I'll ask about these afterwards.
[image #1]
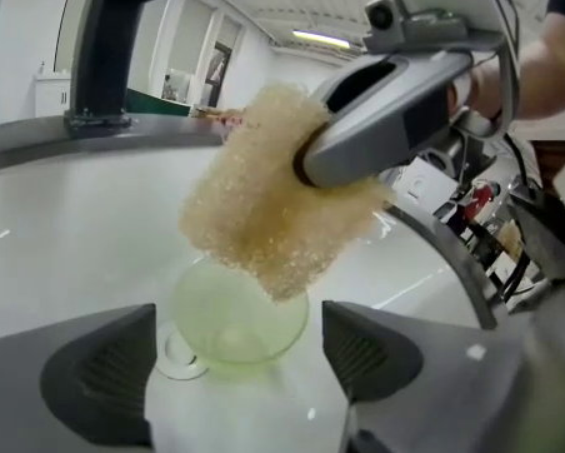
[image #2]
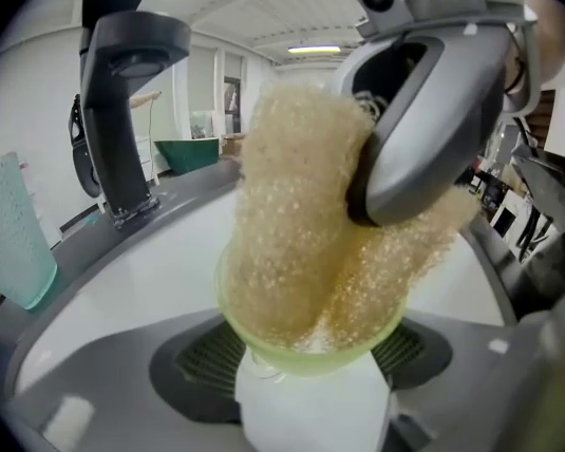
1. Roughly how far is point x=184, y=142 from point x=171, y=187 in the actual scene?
Close to 2972mm.
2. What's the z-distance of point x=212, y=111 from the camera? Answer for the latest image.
Somewhere near 3245mm.
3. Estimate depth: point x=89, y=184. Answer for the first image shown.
85mm or so.
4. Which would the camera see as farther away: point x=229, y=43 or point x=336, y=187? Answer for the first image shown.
The more distant is point x=229, y=43.
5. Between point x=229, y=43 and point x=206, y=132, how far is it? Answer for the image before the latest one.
The distance is about 5061mm.
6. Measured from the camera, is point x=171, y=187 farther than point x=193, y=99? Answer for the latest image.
no
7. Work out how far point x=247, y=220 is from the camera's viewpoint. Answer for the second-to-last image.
Estimated at 109mm.
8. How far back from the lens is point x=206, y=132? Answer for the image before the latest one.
I'd estimate 196mm.
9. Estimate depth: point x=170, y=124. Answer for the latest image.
It's about 2592mm away.
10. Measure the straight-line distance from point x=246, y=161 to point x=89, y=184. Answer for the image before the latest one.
Just about 111mm.
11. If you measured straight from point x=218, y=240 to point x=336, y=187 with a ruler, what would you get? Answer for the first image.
About 79mm apart.
